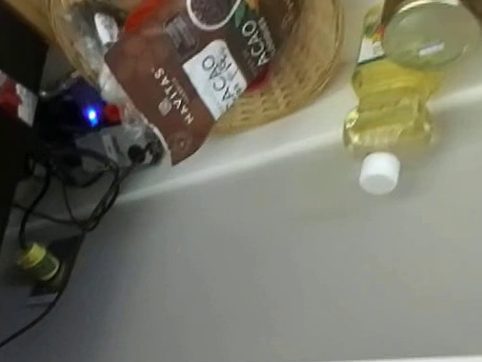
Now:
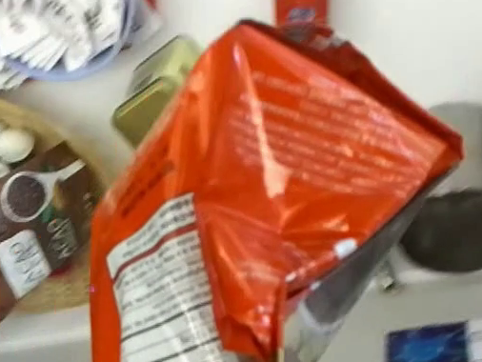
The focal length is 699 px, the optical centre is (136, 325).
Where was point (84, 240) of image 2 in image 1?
[281, 41]
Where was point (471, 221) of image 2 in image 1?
out of view
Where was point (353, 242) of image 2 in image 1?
out of view
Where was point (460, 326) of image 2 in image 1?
out of view
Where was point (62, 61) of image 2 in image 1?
out of view
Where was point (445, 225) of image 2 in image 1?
out of view
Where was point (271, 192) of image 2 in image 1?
out of view
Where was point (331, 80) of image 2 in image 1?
out of view
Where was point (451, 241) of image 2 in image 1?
out of view
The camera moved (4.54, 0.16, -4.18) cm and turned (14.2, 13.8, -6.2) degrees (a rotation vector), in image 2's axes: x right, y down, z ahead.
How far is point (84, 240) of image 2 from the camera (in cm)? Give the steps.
Match in image 1: (281, 41)
Lens distortion: small
Corrected for the turn = (281, 41) rotated by (-14.2, -13.8, 6.2) degrees = (125, 239)
Shift in x = 125 − 84 = 41 px
Pixels from centre = 125 − 136 = -11 px
Depth = (focal length × move right − pixels from centre × move ahead) ÷ shift = (699 × 4.54 − (-11) × (-4.18)) ÷ 41 = (3173.46 − 45.98) ÷ 41 = 3127.48 ÷ 41 = 76.3 cm
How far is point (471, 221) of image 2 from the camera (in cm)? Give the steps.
Match in image 1: out of view, so can't triangulate
Estimated depth ≈ 55.6 cm
